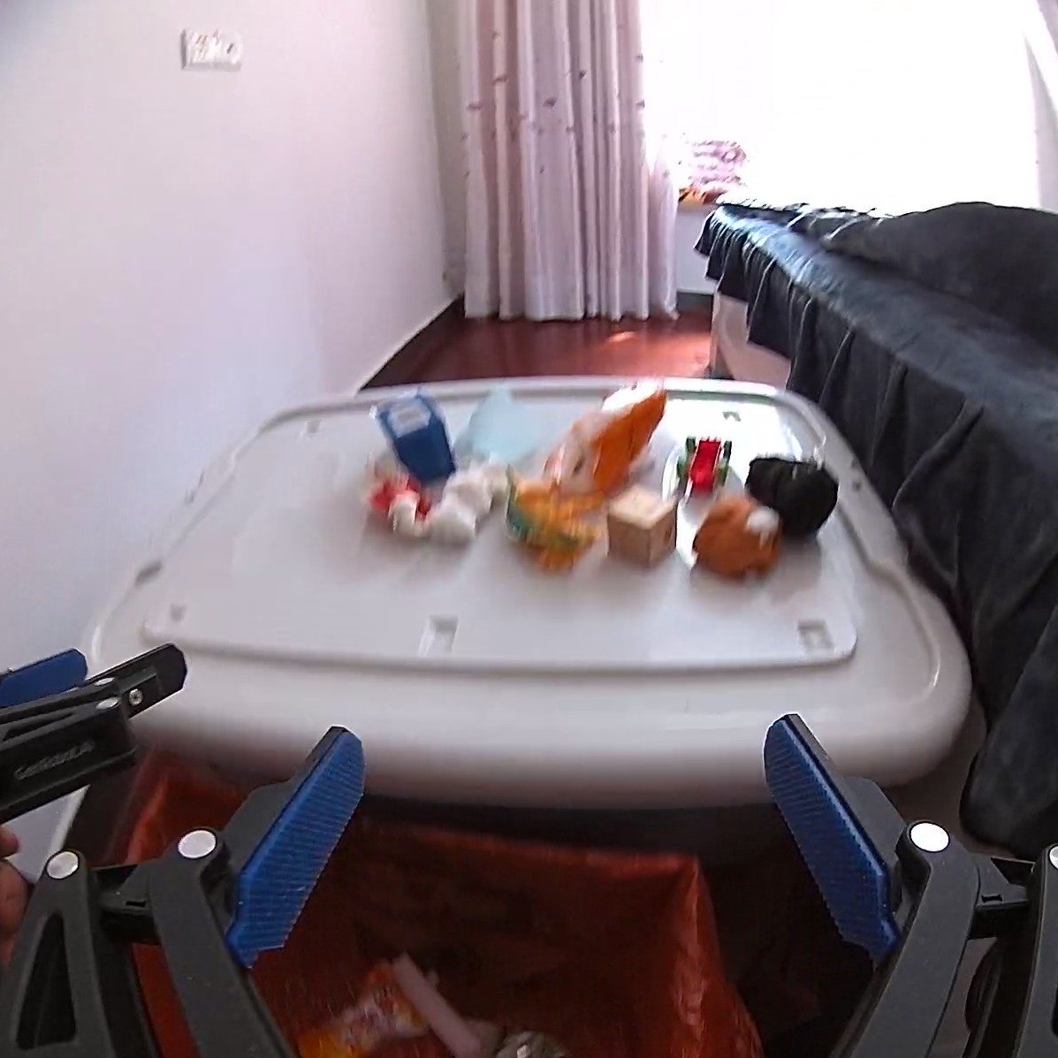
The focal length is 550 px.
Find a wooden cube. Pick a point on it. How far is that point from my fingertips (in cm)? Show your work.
Where the fingertips would meet: at (569, 735), depth ≈ 12.9 cm
Wooden cube: at (642, 524), depth ≈ 34.0 cm
Forward = object depth - fingertip depth = 34.0 - 12.9 = 21.1 cm
Right of the fingertips ≈ 4.7 cm
Down from the fingertips ≈ -7.5 cm
Distance = sqrt(forward^2 + right^2 + down^2) = sqrt(21.1^2 + 4.7^2 + (-7.5)^2) = 22.9 cm
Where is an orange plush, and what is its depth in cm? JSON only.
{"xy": [737, 524], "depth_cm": 33.5}
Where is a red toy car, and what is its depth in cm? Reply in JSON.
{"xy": [706, 462], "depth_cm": 42.2}
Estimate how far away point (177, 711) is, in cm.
26.8
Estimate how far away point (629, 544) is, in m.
0.356
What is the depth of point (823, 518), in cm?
34.3
